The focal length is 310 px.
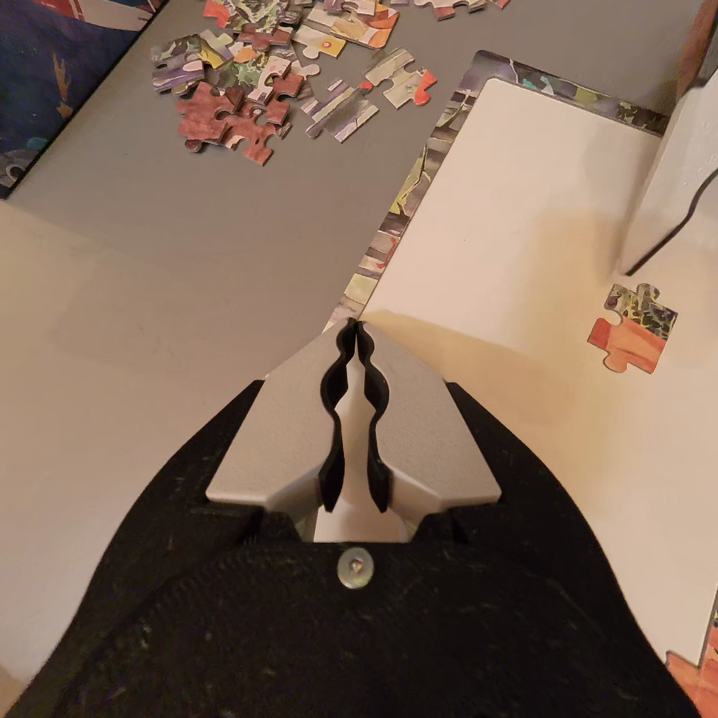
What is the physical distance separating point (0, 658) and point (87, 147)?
0.252 metres

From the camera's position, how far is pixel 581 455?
141mm

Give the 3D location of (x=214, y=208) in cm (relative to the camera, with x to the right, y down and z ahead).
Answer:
(-7.9, -8.2, 16.9)

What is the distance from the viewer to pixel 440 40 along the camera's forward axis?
188mm

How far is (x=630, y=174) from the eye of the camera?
0.548 feet

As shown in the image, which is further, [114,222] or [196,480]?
[114,222]

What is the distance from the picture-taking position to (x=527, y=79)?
18.1cm

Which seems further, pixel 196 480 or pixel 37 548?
pixel 37 548

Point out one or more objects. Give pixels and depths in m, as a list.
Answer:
- grey tabletop (160, 212): 0.170 m

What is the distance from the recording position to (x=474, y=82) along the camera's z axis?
181mm

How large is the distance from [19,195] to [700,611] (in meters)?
0.388

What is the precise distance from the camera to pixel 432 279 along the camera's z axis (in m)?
0.159

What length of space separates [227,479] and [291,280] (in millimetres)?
115

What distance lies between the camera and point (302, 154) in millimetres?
175

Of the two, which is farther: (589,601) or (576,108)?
(576,108)

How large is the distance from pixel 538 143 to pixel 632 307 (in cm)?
10.4

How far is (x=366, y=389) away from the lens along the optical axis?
118 millimetres

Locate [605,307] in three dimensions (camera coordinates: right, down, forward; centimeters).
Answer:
(12.3, -2.6, 15.4)
